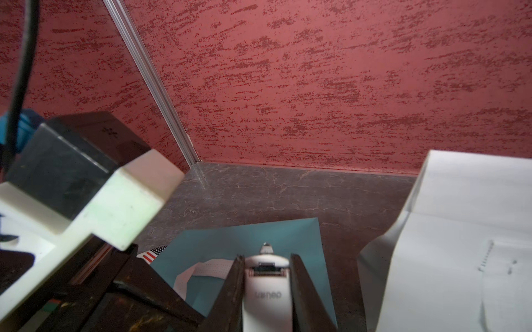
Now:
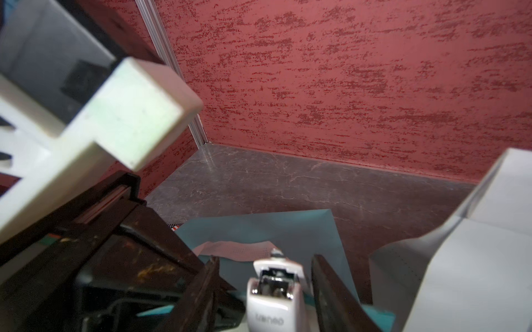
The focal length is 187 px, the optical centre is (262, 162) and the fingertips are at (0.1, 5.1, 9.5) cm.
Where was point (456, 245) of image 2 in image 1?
[409, 237]
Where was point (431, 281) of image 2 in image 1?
[397, 270]
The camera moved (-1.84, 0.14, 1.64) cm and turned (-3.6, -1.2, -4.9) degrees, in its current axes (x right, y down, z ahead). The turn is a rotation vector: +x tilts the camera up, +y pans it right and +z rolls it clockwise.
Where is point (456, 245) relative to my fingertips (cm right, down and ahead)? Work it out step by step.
Same point in image 1: (409, 237)
Lens distortion: small
With the camera's turn undone = (409, 237) rotated by (3.6, 1.2, 4.9) degrees = (405, 237)
Disparity in x = 405 - 456 = -51 px
Pixels from centre = 405 - 262 = 143 px
Depth = (focal length * move right - pixels from centre * move ahead) / disparity = (187 * (-1.84) - 143 * 1.64) / (-51) = (-344.08 - 234.52) / (-51) = -578.6 / (-51) = 11.3 cm
Right of the camera: about 11.7 cm
Down from the camera: about 4.8 cm
Offset = (right, down, depth) - fingertips = (11.7, 4.8, 11.3) - (0.1, 5.1, 9.5) = (11.6, -0.3, 1.8) cm
Is that point where the fingertips would close? no
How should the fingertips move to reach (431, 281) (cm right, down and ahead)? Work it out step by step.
Same point in image 1: (397, 270)
Lens distortion: small
With the camera's turn undone = (397, 270) rotated by (3.6, 1.2, 4.9) degrees = (389, 267)
Disparity in x = 389 - 431 = -42 px
Pixels from centre = 389 - 262 = 127 px
Depth = (focal length * move right - pixels from centre * move ahead) / disparity = (187 * (-1.84) - 127 * 1.64) / (-42) = (-344.08 - 208.28) / (-42) = -552.36 / (-42) = 13.2 cm
Right of the camera: about 12.0 cm
Down from the camera: about 7.9 cm
Offset = (right, down, depth) - fingertips = (12.0, 7.9, 13.2) - (0.1, 5.1, 9.5) = (11.9, 2.8, 3.7) cm
Is that point where the fingertips would close? no
